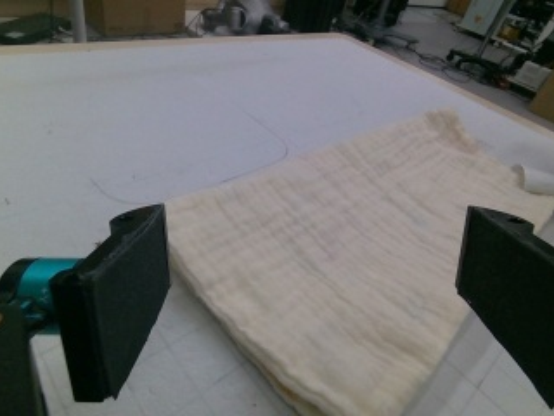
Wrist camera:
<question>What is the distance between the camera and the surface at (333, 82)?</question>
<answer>About 435 mm from the camera.</answer>
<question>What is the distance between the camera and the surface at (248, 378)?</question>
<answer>About 150 mm from the camera.</answer>
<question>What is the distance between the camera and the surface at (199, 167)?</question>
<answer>About 252 mm from the camera.</answer>
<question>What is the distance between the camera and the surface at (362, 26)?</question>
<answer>About 3155 mm from the camera.</answer>
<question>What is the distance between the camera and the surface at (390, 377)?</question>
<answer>About 162 mm from the camera.</answer>
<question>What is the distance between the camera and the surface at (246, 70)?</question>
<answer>About 406 mm from the camera.</answer>
